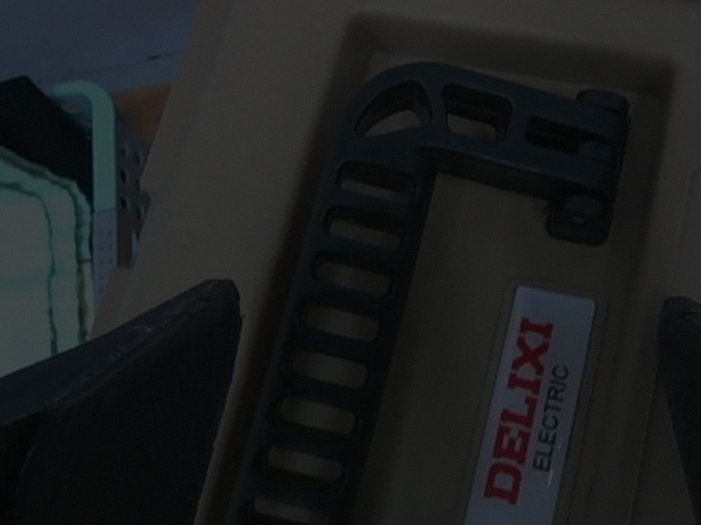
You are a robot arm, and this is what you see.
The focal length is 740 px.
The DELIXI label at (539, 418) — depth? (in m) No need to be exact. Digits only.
0.16
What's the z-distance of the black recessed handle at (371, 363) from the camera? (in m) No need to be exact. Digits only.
0.15
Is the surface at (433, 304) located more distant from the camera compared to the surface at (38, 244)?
no
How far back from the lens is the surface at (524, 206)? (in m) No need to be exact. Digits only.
0.16
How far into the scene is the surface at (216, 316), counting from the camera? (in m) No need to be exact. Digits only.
0.14
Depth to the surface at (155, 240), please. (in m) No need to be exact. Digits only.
0.17
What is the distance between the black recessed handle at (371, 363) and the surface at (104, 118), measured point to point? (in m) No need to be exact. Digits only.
0.25
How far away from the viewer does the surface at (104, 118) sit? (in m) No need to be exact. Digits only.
0.36
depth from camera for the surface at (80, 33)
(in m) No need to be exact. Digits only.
0.43
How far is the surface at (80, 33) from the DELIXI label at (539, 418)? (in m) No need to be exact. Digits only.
0.37
